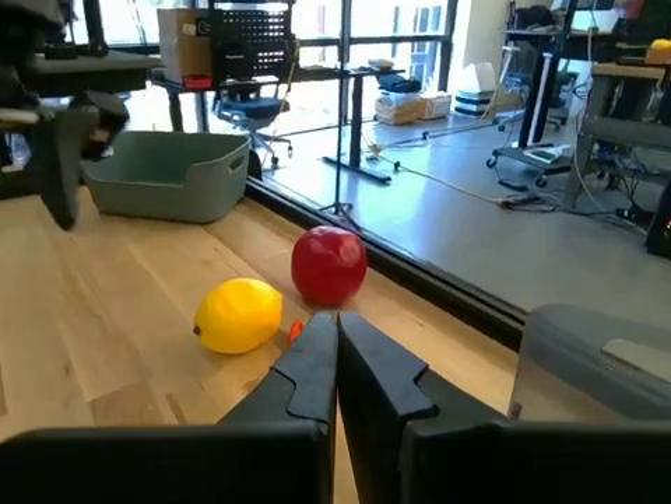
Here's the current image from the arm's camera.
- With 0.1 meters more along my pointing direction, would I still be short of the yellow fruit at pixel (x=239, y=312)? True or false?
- true
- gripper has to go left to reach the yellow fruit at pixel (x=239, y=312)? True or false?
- true
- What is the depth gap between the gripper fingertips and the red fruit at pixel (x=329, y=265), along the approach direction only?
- about 0.246 meters
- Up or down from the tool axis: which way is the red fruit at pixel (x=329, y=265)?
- down
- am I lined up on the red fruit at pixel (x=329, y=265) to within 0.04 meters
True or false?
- false
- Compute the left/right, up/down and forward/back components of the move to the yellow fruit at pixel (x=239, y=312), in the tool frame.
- 0.053 meters left, 0.095 meters down, 0.185 meters forward
